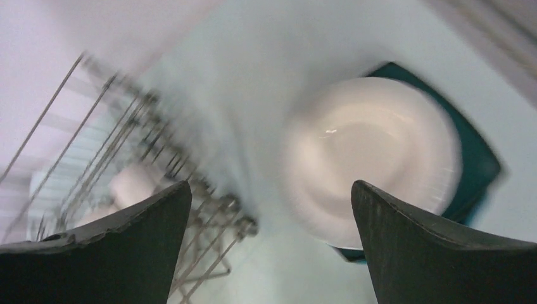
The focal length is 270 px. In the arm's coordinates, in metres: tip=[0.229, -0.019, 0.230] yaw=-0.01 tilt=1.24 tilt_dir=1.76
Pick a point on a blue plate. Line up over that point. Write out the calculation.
Blue plate: pixel (475, 171)
Spot straight below the gripper: (365, 213)
Offset right in the picture ≈ 0.113 m
Offset up in the picture ≈ 0.028 m
Picture right, in the arm's axes = (cos(yaw), sin(yaw)) = (cos(-0.01), sin(-0.01)) = (1.000, -0.010)
Picture up, in the arm's axes = (-sin(yaw), cos(yaw)) = (0.010, 1.000)
Move = offset right × picture right + offset up × picture up = 0.113 × (1.000, -0.010) + 0.028 × (0.010, 1.000) = (0.113, 0.027) m
Goal = tip + move = (0.229, -0.019) + (0.113, 0.027) = (0.342, 0.008) m
Distance to move = √(0.113² + 0.027²) = 0.116 m
Lined up before moving (within 0.02 m)? 0.116 ≥ 0.02, so no
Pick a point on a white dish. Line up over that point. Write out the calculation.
White dish: pixel (373, 152)
Spot straight below the gripper: (365, 213)
Offset right in the picture ≈ 0.026 m
Offset up in the picture ≈ 0.062 m
Picture right, in the arm's axes = (cos(yaw), sin(yaw)) = (cos(-0.01), sin(-0.01)) = (1.000, -0.010)
Picture up, in the arm's axes = (-sin(yaw), cos(yaw)) = (0.010, 1.000)
Move = offset right × picture right + offset up × picture up = 0.026 × (1.000, -0.010) + 0.062 × (0.010, 1.000) = (0.027, 0.062) m
Goal = tip + move = (0.229, -0.019) + (0.027, 0.062) = (0.256, 0.043) m
Distance to move = √(0.027² + 0.062²) = 0.068 m
Lined up before moving (within 0.02 m)? 0.068 ≥ 0.02, so no
